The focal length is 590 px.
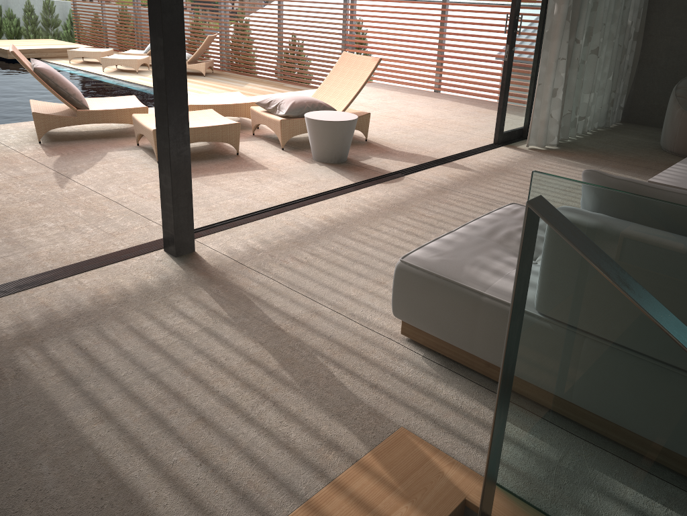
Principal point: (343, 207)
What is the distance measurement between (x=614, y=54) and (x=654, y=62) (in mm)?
821

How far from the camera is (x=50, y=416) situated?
6.55 feet

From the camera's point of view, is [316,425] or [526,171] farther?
[526,171]

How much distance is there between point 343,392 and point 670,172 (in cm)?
339

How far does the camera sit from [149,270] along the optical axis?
3.06m

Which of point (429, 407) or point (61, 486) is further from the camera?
point (429, 407)

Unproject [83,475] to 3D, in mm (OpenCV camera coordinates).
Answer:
(-774, 794, 1765)

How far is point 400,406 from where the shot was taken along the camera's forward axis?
6.97 feet

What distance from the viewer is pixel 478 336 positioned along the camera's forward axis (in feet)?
7.27

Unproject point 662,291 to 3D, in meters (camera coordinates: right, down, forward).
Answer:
(0.72, 0.19, 1.34)

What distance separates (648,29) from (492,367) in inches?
253

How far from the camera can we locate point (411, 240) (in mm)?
3586

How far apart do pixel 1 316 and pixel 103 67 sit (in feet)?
35.5

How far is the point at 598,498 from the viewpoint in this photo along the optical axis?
5.15ft

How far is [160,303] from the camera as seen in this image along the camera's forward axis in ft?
9.00

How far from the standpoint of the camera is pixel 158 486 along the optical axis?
68.4 inches

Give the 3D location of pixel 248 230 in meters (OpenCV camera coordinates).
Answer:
(-0.58, 0.13, 3.63)

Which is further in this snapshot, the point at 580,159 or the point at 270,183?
the point at 580,159

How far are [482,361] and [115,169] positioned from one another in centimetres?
355

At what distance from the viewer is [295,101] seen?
563 cm

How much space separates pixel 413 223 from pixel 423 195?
612 millimetres

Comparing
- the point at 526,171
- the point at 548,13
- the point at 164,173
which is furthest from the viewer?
the point at 548,13

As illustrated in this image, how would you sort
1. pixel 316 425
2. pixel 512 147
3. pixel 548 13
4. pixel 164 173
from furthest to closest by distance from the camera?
pixel 512 147
pixel 548 13
pixel 164 173
pixel 316 425
